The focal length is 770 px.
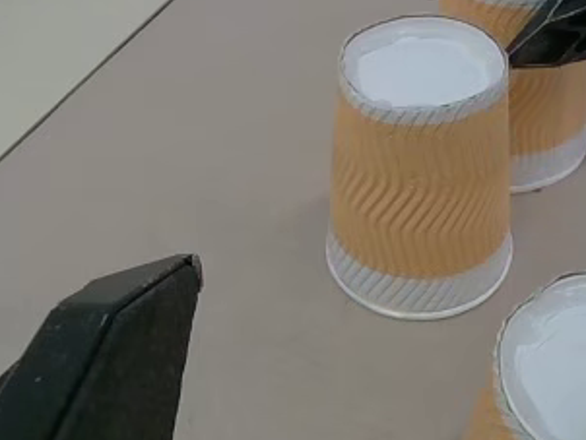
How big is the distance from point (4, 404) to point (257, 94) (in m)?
0.306

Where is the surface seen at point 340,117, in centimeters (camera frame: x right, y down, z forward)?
(1.5, -3.1, 23.3)

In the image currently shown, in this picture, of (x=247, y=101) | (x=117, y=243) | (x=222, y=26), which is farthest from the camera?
(x=222, y=26)

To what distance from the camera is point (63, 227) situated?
318 millimetres

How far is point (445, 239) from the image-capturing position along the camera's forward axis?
246 mm

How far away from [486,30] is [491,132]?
51 mm

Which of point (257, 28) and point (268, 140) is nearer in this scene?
point (268, 140)

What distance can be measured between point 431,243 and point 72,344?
183mm

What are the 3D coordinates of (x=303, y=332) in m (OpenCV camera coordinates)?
(0.004, 0.039, 0.266)

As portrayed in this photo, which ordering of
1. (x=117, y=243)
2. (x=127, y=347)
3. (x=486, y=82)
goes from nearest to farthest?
(x=127, y=347) → (x=486, y=82) → (x=117, y=243)

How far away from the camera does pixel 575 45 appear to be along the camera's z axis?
246mm

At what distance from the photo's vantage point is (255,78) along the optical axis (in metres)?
0.375

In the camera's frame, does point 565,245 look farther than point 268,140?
No

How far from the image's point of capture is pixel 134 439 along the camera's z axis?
0.081m

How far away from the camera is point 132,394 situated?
3.18 inches

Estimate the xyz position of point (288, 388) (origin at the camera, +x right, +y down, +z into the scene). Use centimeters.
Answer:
(-0.1, 5.5, 25.1)

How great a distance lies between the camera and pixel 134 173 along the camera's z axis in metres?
0.336

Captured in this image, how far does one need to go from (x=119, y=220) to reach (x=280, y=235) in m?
0.066

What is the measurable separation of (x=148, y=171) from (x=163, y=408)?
0.251 metres

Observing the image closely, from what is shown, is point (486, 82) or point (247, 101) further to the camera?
point (247, 101)

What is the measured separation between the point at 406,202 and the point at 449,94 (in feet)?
0.121

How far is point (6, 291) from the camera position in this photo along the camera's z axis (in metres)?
0.297

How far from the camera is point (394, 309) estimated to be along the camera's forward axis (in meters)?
0.265
